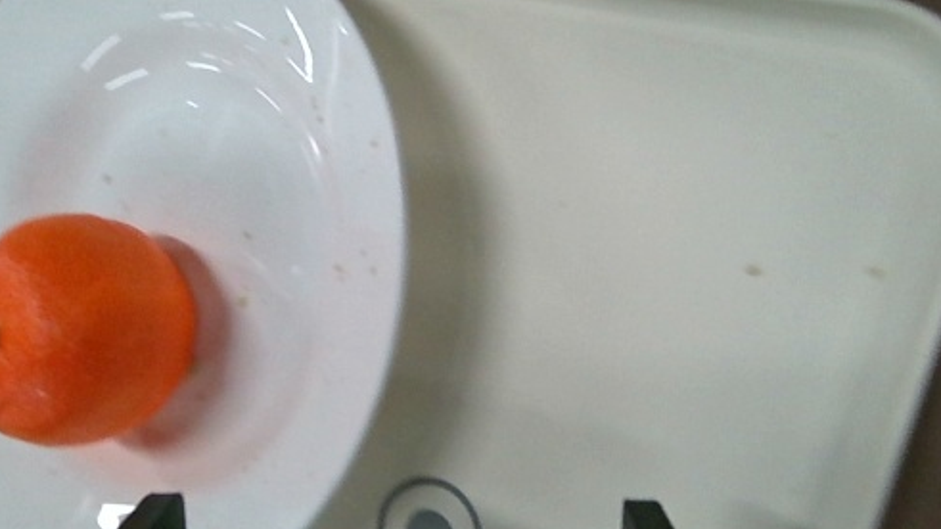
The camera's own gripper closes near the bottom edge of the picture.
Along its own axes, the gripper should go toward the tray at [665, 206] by 0.066 m right and 0.066 m up.
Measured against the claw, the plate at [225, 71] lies left.
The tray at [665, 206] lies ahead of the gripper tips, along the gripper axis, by 0.039 m.
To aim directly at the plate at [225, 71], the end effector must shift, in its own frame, up.
